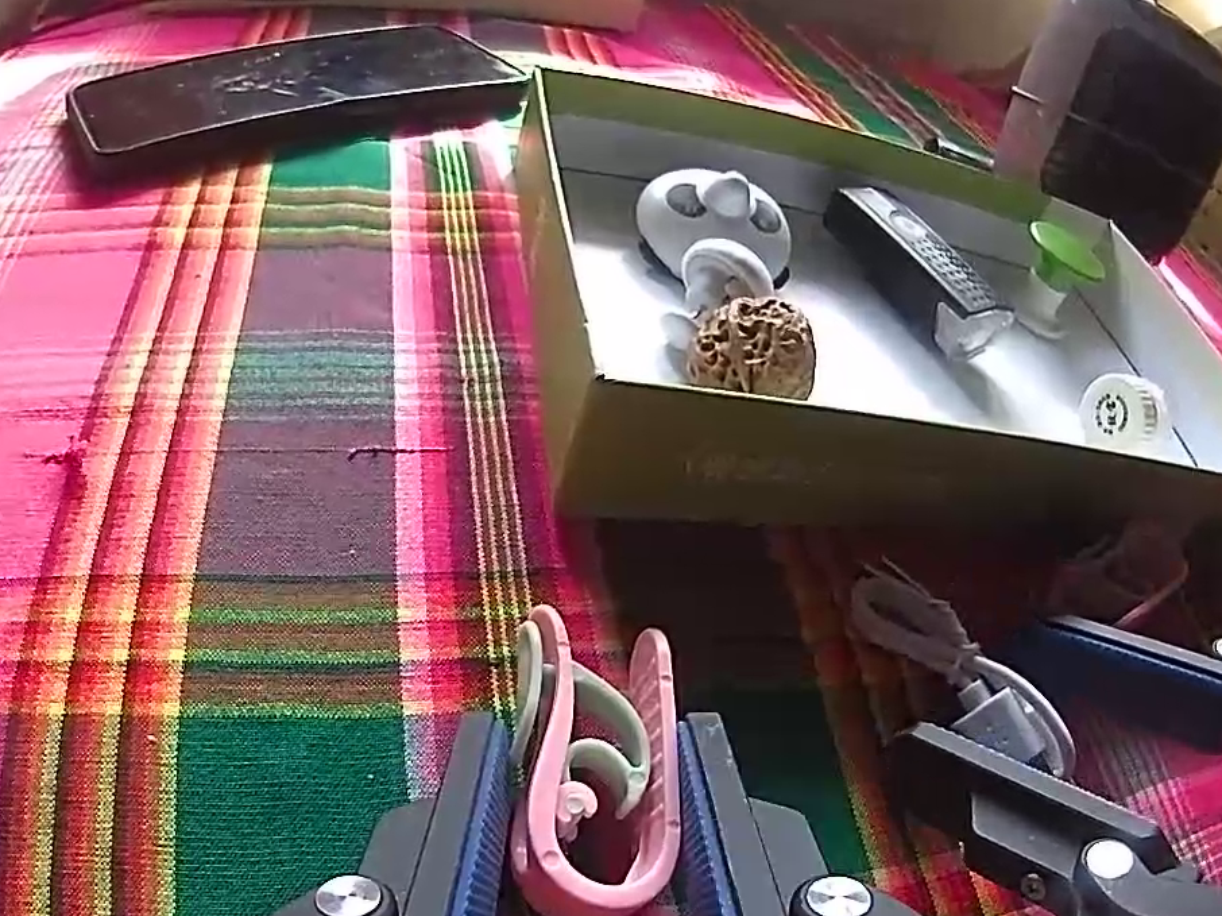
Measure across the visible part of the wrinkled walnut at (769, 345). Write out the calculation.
True size ≈ 2.7 cm
Endpoints: (694, 335), (815, 352)
Size in the image = √((815 − 694)² + (352 − 335)²) = 122 px
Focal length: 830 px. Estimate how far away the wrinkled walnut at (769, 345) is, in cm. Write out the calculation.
Depth = focal length × true size / size in the image = 830 × 2.7 / 122 = 18.4 cm
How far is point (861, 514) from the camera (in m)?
0.166
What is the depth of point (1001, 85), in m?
0.539
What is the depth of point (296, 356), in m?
0.174
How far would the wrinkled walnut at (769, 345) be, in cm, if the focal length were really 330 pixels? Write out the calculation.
Depth = focal length × true size / size in the image = 330 × 2.7 / 122 = 7.3 cm
